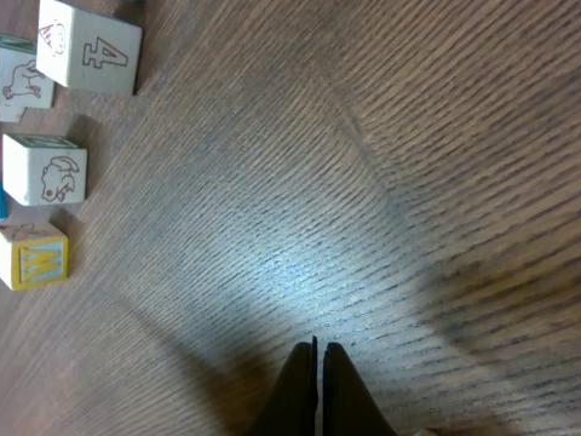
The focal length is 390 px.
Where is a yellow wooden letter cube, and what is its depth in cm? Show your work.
Location: (28, 244)
Opposite edges: (30, 224), (30, 287)
Size in pixels = 287 - 224 = 63 px
Physical size ~ 3.8 cm
Depth = focal length * physical size / size in pixels = 390 * 3.8 / 63 = 23.5 cm
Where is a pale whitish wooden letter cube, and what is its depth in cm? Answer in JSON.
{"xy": [87, 41], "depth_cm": 15.6}
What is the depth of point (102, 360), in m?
0.227
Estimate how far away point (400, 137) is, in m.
0.108
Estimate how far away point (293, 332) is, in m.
0.138
